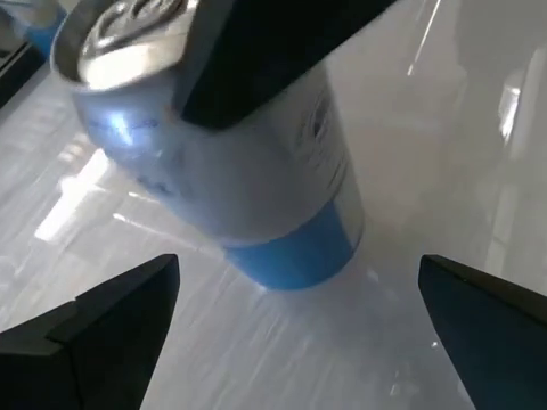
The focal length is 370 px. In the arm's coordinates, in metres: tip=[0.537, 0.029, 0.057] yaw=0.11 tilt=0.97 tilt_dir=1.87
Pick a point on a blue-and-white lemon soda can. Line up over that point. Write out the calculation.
Blue-and-white lemon soda can: pixel (45, 18)
Going straight down, the gripper lands at: (333, 328)
Error right in the image ≈ -0.180 m
Error up in the image ≈ 0.218 m
Image right, in the arm's axes = (cos(yaw), sin(yaw)) = (cos(0.11), sin(0.11)) = (0.994, 0.110)
Image up, in the arm's axes = (-sin(yaw), cos(yaw)) = (-0.110, 0.994)
Move = error right · image right + error up · image up = -0.180 · (0.994, 0.110) + 0.218 · (-0.110, 0.994) = (-0.203, 0.197) m
Goal = tip + move = (0.537, 0.029) + (-0.203, 0.197) = (0.334, 0.226) m
Distance to move = √((-0.203)² + 0.197²) = 0.283 m
Lined up before the move (within 0.02 m)? 0.283 ≥ 0.02, so no
